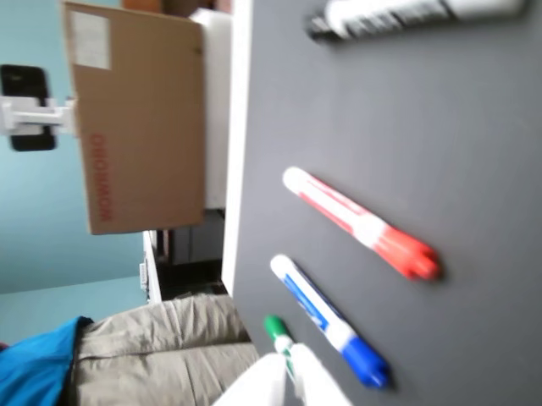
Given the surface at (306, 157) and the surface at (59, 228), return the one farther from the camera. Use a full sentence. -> Of the surface at (306, 157) and the surface at (59, 228), the one with the larger depth is the surface at (59, 228).
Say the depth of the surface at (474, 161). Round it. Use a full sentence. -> The camera is separated from the surface at (474, 161) by 4 inches.
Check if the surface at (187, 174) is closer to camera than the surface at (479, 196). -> no
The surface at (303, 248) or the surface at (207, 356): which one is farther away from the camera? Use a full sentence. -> Comparing the surface at (207, 356) and the surface at (303, 248), the more distant object is the surface at (207, 356).
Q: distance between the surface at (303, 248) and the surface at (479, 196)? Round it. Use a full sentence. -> The actual distance between the surface at (303, 248) and the surface at (479, 196) is close to 5 inches.
